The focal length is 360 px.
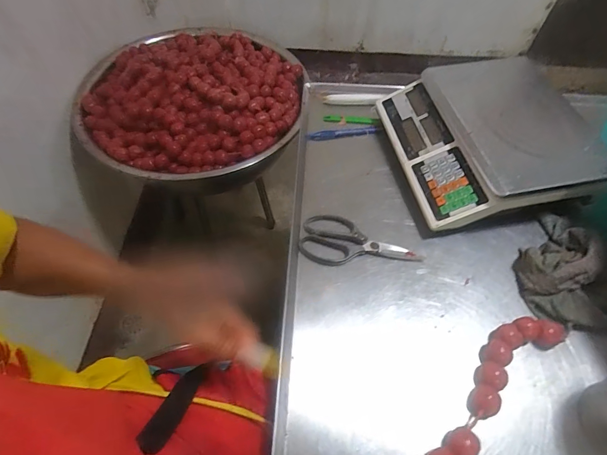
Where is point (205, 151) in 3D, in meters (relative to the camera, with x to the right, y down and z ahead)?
(-0.243, -0.188, 0.899)

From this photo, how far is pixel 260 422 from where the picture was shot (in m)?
0.501

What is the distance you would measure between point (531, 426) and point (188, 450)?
44.0 centimetres

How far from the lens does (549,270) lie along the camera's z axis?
1.828 ft

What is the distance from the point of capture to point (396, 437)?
47.5 centimetres

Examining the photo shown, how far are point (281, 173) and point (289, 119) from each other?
553 mm

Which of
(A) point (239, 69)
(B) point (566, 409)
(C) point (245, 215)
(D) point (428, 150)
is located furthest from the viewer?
(C) point (245, 215)

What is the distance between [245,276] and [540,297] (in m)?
1.148

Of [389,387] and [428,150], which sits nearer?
[389,387]

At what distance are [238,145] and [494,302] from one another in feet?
2.142

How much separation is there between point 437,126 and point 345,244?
290 millimetres

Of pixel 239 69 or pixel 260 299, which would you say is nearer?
pixel 239 69

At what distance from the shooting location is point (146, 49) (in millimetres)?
1060

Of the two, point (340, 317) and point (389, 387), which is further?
point (340, 317)

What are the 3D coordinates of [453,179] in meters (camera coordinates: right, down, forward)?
(0.257, -0.083, 0.623)

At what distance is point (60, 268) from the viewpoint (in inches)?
16.47

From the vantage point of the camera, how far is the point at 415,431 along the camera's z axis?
0.478 meters

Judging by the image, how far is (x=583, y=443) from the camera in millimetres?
469

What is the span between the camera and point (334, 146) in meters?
0.743

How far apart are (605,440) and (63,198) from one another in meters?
1.201

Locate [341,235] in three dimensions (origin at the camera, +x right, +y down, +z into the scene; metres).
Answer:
(0.065, 0.014, 0.622)

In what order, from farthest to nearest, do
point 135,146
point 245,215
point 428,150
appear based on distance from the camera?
point 245,215
point 135,146
point 428,150

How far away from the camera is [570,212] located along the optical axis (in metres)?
0.674
